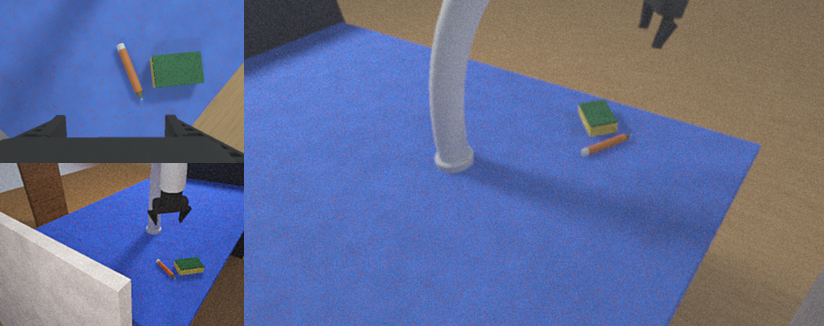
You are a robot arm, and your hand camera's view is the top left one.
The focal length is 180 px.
1. Would a move to the left bring the gripper in line with the marker?
no
2. Is the fingertip distance to the sponge shorter than 50 cm?
yes
3. fingertips to the marker, forward component along the approach axis only (cm)?
26.3 cm
